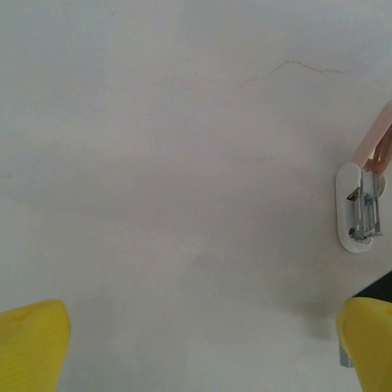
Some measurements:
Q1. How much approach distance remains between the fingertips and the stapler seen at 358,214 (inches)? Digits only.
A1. 5.4

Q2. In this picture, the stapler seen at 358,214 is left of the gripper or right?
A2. right

